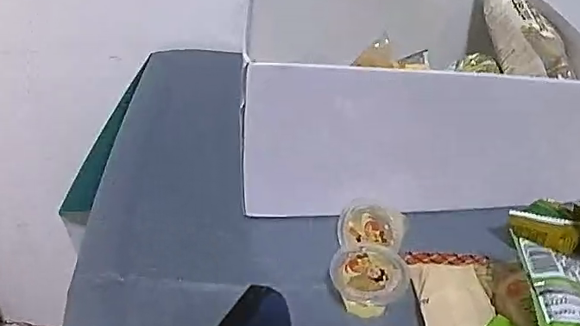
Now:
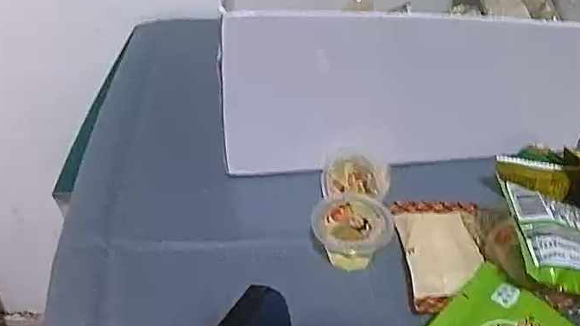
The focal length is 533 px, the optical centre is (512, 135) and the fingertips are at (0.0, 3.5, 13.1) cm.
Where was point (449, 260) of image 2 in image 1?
[462, 311]
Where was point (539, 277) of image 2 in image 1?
out of view
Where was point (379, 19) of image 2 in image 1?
[399, 74]
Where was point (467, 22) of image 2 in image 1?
[484, 79]
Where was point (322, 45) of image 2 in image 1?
[343, 98]
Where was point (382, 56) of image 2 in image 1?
[402, 111]
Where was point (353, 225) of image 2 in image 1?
[370, 275]
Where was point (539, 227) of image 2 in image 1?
[550, 284]
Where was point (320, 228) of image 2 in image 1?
[338, 277]
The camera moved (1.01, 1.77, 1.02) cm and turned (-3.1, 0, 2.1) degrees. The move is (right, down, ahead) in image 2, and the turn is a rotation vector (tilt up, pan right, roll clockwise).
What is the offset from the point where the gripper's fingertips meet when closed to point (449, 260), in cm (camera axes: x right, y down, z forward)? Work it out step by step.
Match in image 1: (462, 311)
Lens distortion: too large to triangulate
Depth ≈ 30.4 cm
Right of the camera ≈ -3.7 cm
Down from the camera ≈ 7.3 cm
From the fingertips = (right, down, depth) - fingertips = (-3.7, 7.3, 30.4) - (0.0, 3.5, 13.1) = (-3.7, 3.8, 17.3) cm
Between the fingers? no
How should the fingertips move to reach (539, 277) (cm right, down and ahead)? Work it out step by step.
Match in image 1: out of view, so can't triangulate
Depth ≈ 27.8 cm
Right of the camera ≈ 1.5 cm
Down from the camera ≈ 7.6 cm
From the fingertips = (right, down, depth) - fingertips = (1.5, 7.6, 27.8) - (0.0, 3.5, 13.1) = (1.5, 4.1, 14.7) cm
Between the fingers? no
